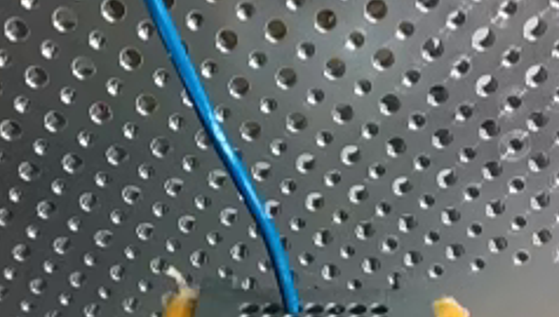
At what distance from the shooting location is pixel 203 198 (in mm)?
326

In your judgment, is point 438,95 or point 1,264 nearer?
point 438,95

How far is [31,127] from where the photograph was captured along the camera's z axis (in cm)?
30.8

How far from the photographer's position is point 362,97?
29.7cm

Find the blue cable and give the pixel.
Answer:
[200, 113]

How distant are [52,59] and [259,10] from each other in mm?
86

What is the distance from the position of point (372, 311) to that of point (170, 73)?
188 millimetres

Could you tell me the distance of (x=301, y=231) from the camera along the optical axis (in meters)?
0.33

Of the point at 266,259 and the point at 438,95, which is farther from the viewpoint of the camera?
the point at 266,259

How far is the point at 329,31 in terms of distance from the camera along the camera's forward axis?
0.29 meters

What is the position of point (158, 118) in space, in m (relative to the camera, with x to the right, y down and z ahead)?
(-0.051, -0.017, 0.304)

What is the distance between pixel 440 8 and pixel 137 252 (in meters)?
0.18

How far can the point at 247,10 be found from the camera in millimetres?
286

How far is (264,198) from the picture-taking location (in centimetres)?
32.0

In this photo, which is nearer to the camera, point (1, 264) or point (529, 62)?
point (529, 62)

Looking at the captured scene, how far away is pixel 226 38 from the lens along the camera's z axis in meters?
0.29

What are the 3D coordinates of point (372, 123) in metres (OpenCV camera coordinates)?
(0.040, -0.015, 0.303)

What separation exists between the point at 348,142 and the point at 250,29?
0.06 m
